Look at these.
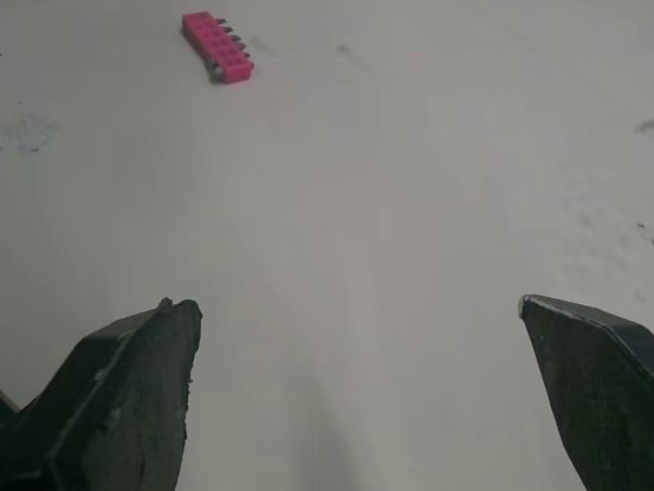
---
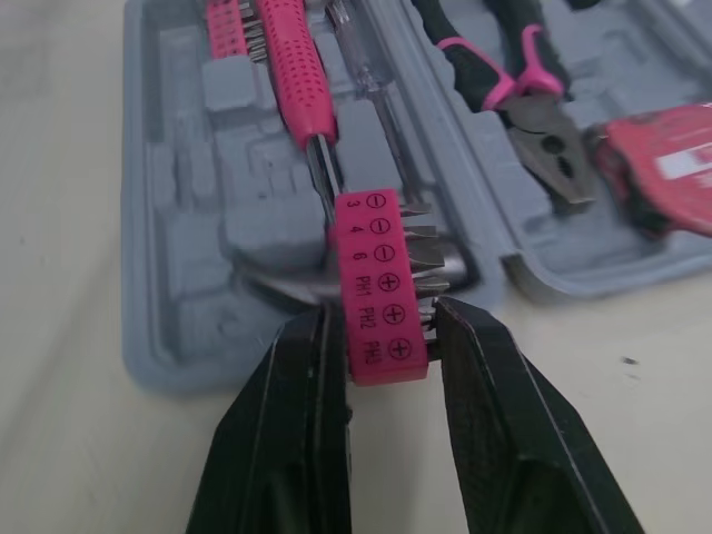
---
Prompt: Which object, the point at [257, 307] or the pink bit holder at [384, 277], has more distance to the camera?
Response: Of the point at [257, 307] and the pink bit holder at [384, 277], the one sitting further away is the point at [257, 307].

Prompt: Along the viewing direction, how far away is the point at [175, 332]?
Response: Looking through the camera, the point at [175, 332] is about 143 mm away.

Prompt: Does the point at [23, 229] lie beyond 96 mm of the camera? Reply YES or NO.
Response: YES

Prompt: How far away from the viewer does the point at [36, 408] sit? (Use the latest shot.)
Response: Relative to the camera, the point at [36, 408] sits at a depth of 141 mm.

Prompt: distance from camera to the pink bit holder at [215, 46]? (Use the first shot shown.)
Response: In camera coordinates, the pink bit holder at [215, 46] has a depth of 238 mm.

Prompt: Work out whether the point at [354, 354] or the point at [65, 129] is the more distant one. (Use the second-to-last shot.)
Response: Ranking the point at [354, 354] and the point at [65, 129] by depth, the farther comes out as the point at [65, 129].

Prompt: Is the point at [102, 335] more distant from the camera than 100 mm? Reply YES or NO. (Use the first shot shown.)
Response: NO

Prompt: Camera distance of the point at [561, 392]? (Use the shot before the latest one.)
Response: The photo places the point at [561, 392] at a depth of 83 mm.

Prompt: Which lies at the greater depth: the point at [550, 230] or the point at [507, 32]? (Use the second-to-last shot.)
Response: Between the point at [550, 230] and the point at [507, 32], the greater distance from the camera belongs to the point at [507, 32].

